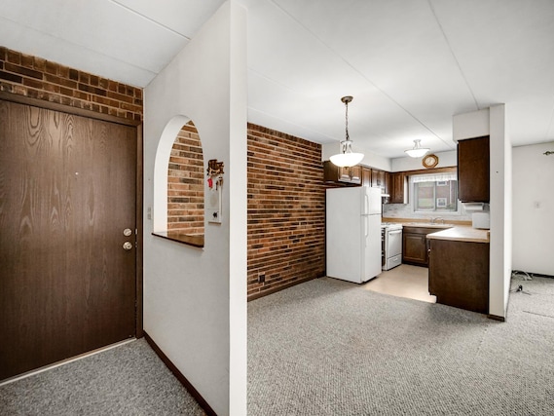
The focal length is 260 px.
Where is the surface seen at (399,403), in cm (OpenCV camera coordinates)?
(80, 128, 177)

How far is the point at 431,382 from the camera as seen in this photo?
6.55 feet

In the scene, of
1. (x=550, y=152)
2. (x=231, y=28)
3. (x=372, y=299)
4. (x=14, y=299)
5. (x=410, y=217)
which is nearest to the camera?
(x=231, y=28)

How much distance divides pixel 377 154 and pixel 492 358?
433 cm

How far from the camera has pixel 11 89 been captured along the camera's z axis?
181 cm

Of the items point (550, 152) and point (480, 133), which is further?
point (550, 152)

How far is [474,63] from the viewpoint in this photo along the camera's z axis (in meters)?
2.22

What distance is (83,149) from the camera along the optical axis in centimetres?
214

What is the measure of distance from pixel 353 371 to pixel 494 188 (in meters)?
2.60

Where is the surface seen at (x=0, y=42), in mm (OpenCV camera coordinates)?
(-1925, -1150, 1730)

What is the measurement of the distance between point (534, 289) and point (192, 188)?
5.27 m

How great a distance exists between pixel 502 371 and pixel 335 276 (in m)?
2.72

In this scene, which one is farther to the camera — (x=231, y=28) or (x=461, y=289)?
(x=461, y=289)

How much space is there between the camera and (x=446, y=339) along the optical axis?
2653mm

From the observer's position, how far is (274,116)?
3.39 metres

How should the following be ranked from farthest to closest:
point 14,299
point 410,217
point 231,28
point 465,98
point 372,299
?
1. point 410,217
2. point 372,299
3. point 465,98
4. point 14,299
5. point 231,28

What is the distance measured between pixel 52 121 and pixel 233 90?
1.63 metres

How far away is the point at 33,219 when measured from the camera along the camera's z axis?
6.32 feet

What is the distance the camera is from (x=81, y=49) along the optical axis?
1825 mm

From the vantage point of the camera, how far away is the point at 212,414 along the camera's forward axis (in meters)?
1.57

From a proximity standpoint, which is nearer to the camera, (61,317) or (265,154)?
(61,317)

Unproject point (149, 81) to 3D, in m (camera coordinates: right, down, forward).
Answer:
(-1.17, -1.16, 2.35)

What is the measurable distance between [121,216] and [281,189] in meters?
2.35
